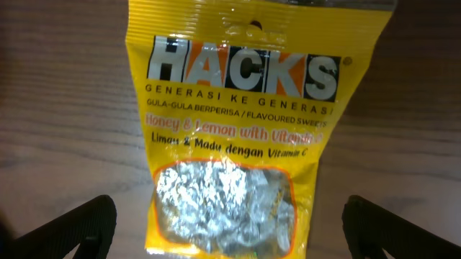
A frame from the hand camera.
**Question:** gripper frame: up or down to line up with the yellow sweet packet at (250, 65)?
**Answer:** Up.

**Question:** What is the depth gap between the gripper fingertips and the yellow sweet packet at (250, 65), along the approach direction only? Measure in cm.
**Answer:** 3.5 cm.

